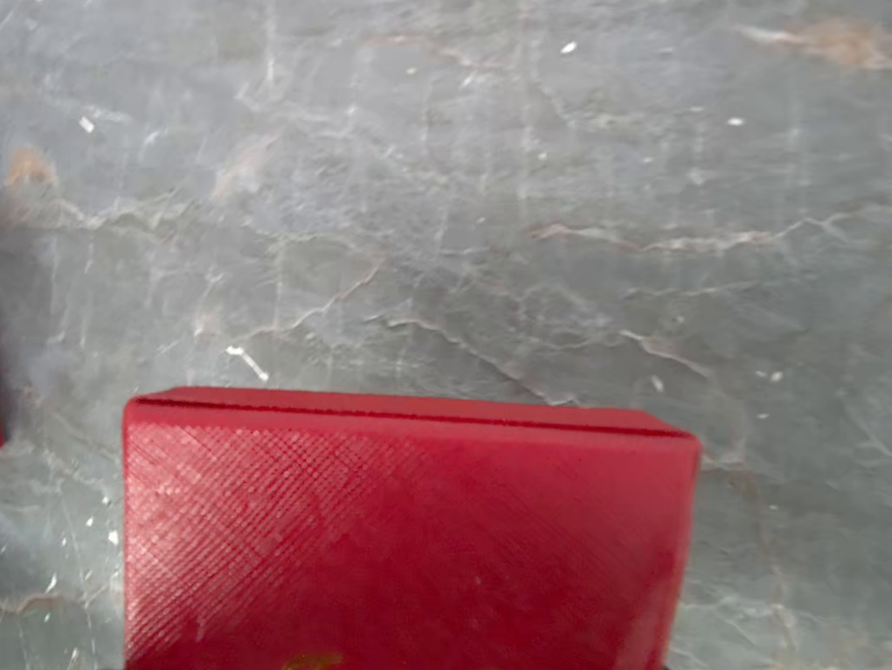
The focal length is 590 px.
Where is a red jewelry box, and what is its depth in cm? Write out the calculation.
Location: (406, 573)
Edge pixels: (127, 638), (667, 638)
Apparent span = 667 - 127 = 540 px
Physical span ≈ 7.9 cm
Depth = focal length * physical span / apparent span = 590 * 7.9 / 540 = 8.6 cm
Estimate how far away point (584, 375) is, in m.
0.158
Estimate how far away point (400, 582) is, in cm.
8.5
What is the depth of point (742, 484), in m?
0.149
